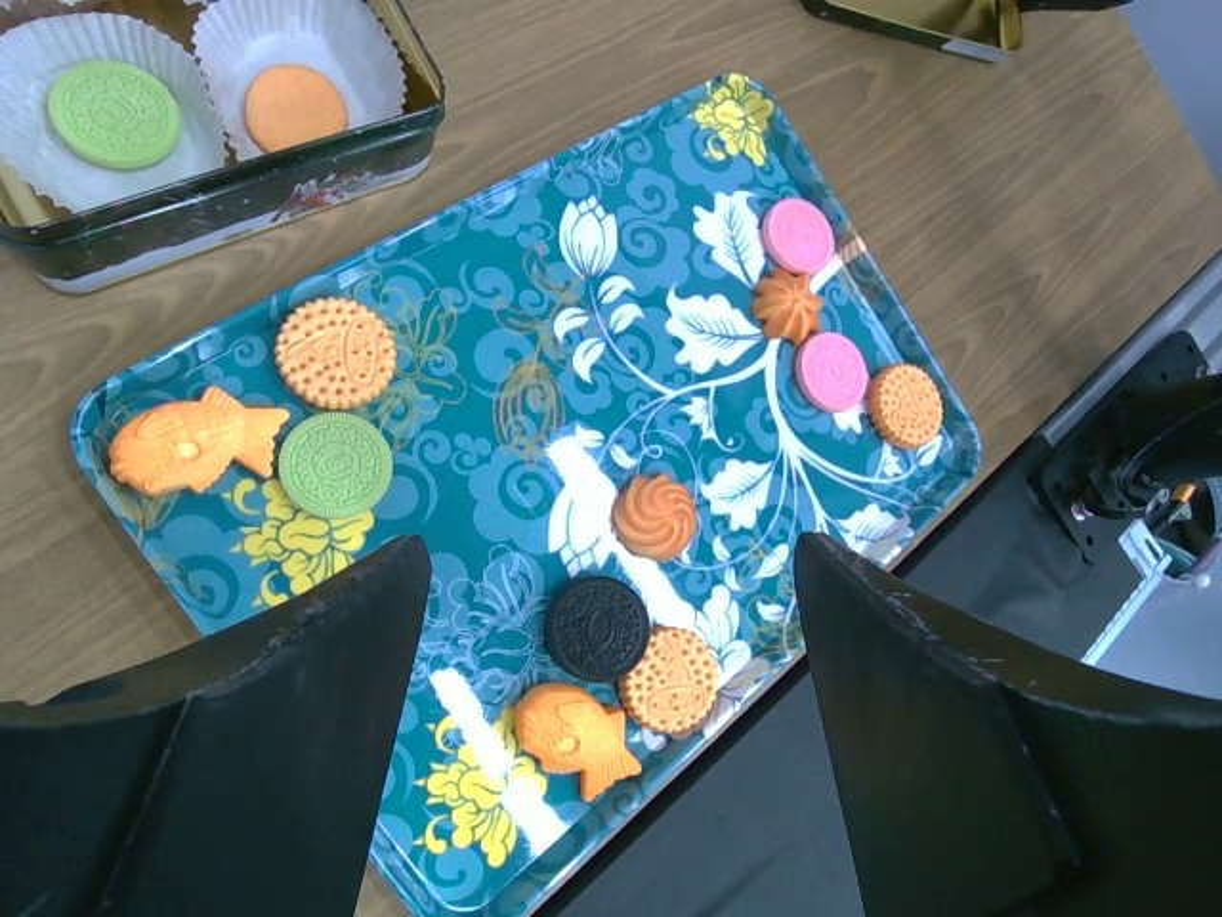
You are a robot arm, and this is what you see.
If the wrist turned the camera toward the orange cookie at pixel (337, 352), would it be turning left or right?
Answer: left
If the orange cookie at pixel (337, 352) must leave the photo by the nearest side, which way does it travel, right or left?
Answer: left
